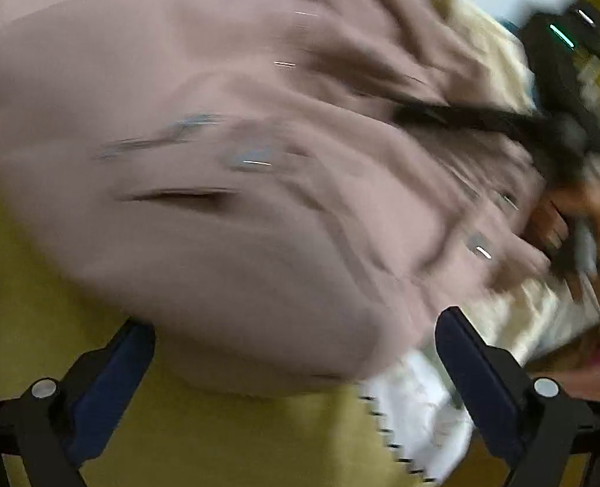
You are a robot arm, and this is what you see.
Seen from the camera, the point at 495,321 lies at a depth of 10.0 in.
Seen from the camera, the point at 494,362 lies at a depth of 3.3 in.
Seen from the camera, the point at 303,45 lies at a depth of 10.5 in.
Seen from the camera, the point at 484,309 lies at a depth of 10.0 in.
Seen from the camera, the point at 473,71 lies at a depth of 13.8 in.
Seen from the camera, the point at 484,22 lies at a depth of 16.7 in.
